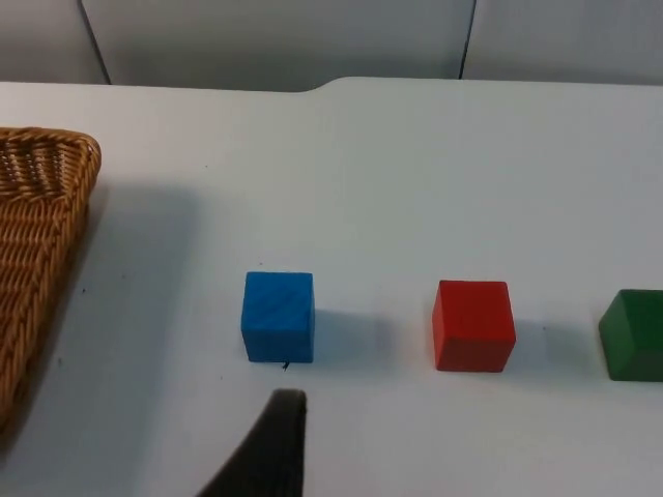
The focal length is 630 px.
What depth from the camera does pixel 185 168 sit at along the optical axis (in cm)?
57.3

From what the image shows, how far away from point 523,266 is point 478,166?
0.382 feet

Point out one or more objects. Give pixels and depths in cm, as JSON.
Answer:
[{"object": "red cube", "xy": [472, 326], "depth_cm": 41.7}, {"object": "green cube", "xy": [634, 334], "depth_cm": 41.7}, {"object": "blue cube", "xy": [278, 316], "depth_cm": 42.3}]

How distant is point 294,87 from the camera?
0.70 m

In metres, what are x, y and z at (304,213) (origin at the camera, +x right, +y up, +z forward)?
(-0.023, 0.046, 0.541)

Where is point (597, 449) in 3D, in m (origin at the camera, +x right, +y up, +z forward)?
(0.174, -0.120, 0.417)

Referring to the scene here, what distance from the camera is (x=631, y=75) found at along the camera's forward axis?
0.66 metres

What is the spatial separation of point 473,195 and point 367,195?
9.3 cm

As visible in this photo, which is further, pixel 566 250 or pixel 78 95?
pixel 78 95

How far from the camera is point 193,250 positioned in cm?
51.7

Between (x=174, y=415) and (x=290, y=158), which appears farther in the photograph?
(x=290, y=158)

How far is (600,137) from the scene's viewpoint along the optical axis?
59.9cm

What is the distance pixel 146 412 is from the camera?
432 mm

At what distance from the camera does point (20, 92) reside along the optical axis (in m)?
0.64

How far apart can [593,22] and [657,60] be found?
8.5 cm

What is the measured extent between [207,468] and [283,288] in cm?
12.7

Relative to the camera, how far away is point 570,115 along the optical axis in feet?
2.02

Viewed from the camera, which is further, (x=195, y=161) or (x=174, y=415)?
(x=195, y=161)
